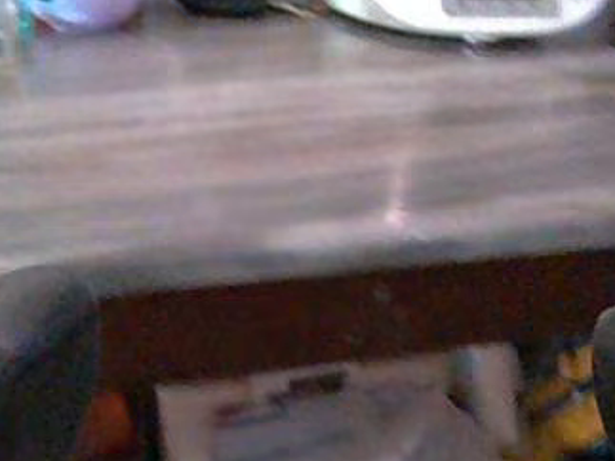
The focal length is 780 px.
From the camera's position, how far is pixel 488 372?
975 mm

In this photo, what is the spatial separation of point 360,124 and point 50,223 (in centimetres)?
23.0

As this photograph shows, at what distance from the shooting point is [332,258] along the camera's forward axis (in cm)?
34.9

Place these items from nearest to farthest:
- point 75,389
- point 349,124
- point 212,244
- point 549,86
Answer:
point 75,389, point 212,244, point 349,124, point 549,86

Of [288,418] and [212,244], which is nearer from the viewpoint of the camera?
[212,244]

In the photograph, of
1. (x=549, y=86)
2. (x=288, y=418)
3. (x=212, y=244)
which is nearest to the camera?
(x=212, y=244)

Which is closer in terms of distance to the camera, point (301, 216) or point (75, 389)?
point (75, 389)

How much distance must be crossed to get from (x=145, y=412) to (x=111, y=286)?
0.662 meters

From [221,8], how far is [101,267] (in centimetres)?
57.2

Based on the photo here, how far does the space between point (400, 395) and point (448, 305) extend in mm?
564

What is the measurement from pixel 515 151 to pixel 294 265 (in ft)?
0.655

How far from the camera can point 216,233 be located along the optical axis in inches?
13.89

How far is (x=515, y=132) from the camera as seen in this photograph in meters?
0.512

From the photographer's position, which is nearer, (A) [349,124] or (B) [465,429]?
(A) [349,124]

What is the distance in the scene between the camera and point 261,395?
2.991ft

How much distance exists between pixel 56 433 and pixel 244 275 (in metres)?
0.258

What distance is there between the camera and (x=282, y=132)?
0.489 meters

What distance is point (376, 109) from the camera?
0.547 meters

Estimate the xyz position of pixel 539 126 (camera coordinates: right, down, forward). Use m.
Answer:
(0.158, -0.070, 0.528)

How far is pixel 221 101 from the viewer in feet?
1.790

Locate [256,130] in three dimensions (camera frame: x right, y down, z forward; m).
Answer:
(-0.032, -0.063, 0.491)

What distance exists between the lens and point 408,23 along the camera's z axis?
0.725 m

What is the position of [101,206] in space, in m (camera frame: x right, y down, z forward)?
(-0.100, -0.011, 0.376)
